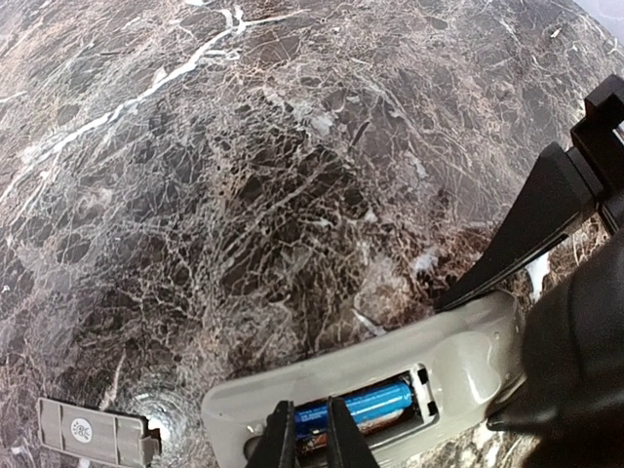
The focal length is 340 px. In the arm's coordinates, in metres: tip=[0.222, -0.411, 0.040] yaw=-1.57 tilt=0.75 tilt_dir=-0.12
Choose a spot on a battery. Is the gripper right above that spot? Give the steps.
Battery: pixel (369, 405)
Where the gripper would land: (310, 411)
Error right in the image ≈ 0.019 m
Error up in the image ≈ 0.001 m
Image right, in the arm's axes = (cos(yaw), sin(yaw)) = (cos(-1.57), sin(-1.57)) = (0.001, -1.000)
Image up, in the arm's axes = (-sin(yaw), cos(yaw)) = (1.000, 0.001)
Move = error right · image right + error up · image up = 0.019 · (0.001, -1.000) + 0.001 · (1.000, 0.001) = (0.001, -0.019) m
New position = tip + move = (0.222, -0.411) + (0.001, -0.019) = (0.223, -0.430) m
Length of the move = √(0.001² + (-0.019)²) = 0.019 m
Lined up (within 0.02 m)? 0.019 < 0.02, so yes
